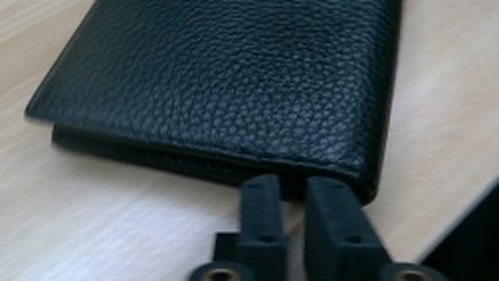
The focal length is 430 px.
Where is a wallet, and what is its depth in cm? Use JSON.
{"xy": [218, 80], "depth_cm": 12.4}
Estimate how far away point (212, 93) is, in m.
0.12
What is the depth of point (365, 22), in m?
0.13
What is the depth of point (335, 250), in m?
0.07
